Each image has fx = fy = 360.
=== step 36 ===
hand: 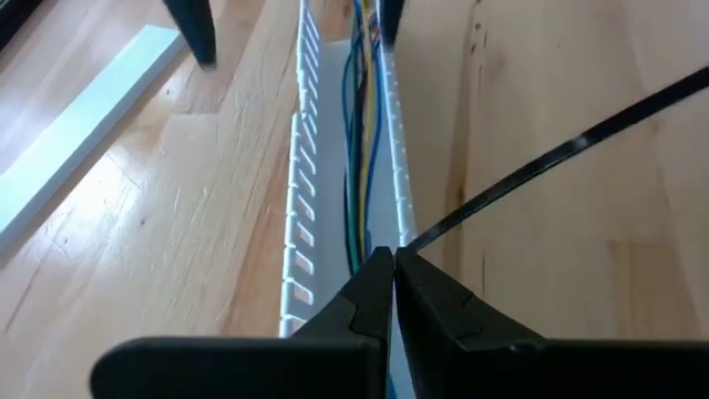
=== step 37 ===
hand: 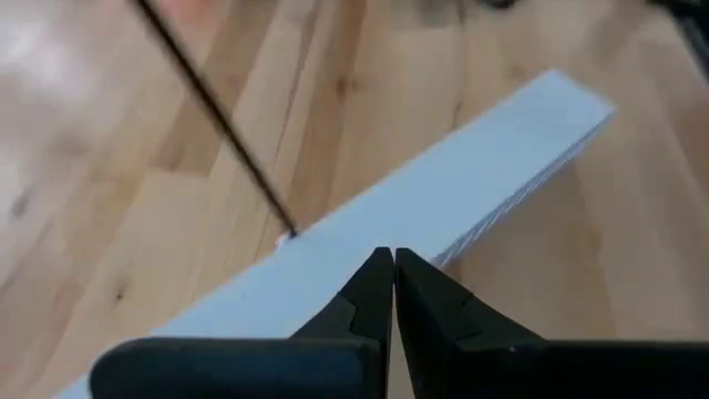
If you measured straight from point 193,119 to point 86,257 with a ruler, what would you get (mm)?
About 123 mm.

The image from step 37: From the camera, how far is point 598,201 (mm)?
About 250 mm.

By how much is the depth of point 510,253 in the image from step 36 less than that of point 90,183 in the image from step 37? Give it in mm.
78 mm.

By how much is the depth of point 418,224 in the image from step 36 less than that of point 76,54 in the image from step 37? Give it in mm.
132 mm.

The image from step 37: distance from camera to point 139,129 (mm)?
About 273 mm.

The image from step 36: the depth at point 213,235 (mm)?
About 211 mm.

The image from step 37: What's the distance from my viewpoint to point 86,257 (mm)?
About 218 mm.

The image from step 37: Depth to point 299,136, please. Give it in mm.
About 273 mm.

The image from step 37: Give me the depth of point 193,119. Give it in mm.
About 280 mm.

